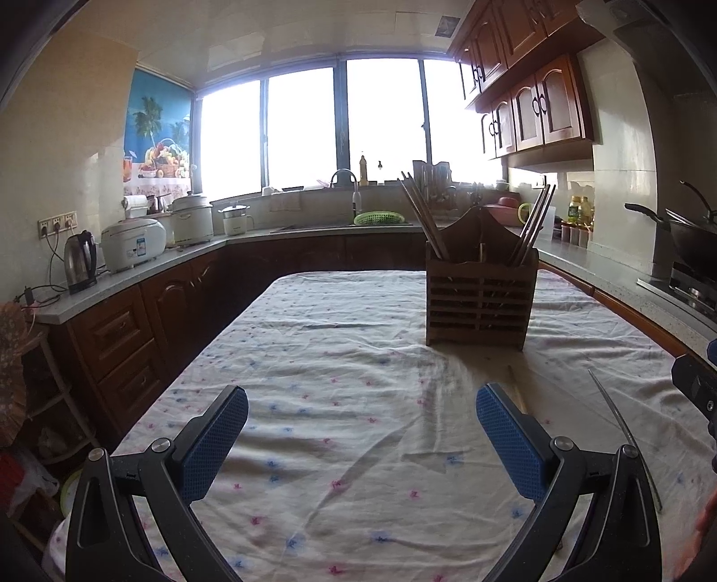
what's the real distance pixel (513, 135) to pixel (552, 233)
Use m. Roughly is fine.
around 0.71 meters
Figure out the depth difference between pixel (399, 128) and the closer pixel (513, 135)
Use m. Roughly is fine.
around 0.44 meters
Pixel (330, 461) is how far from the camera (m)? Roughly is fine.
around 0.20 meters
